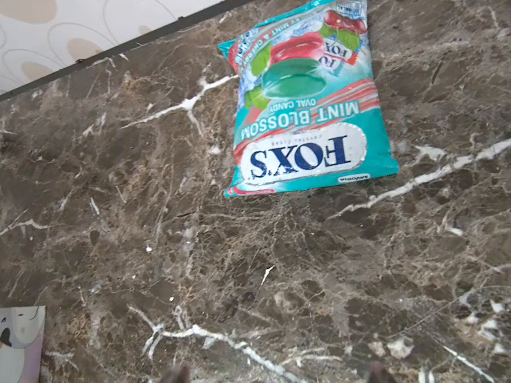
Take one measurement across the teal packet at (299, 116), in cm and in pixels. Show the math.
Physical size ≈ 13.7 cm
Opposite edges: (281, 15), (312, 188)
Apparent size = √((312 − 281)² + (188 − 15)²) = 176 px
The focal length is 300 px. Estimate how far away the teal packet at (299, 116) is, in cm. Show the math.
Depth = focal length × physical size / apparent size = 300 × 13.7 / 176 = 23.4 cm
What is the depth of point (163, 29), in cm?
38.0
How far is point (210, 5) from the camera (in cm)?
37.3
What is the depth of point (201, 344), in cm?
26.3
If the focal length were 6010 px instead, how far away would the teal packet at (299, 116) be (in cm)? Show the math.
Depth = focal length × physical size / apparent size = 6010 × 13.7 / 176 = 467.8 cm
